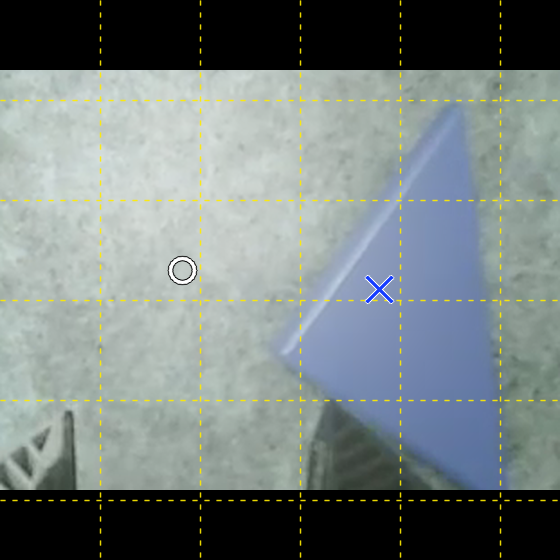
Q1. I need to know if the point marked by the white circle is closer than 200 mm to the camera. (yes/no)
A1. yes

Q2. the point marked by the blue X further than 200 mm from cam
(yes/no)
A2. no

